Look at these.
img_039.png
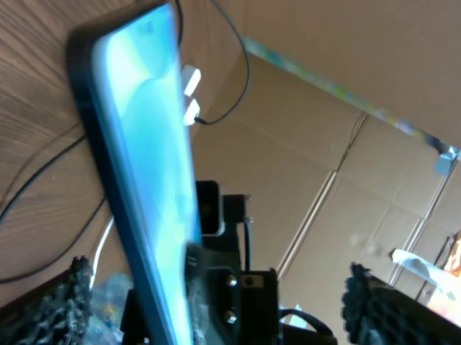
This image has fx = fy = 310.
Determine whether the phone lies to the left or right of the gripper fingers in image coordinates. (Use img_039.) Left
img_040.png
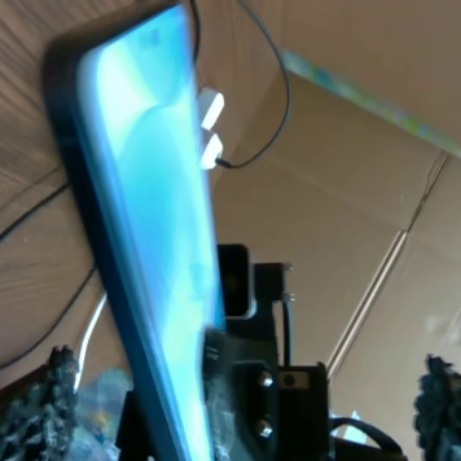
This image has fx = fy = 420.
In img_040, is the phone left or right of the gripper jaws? Left
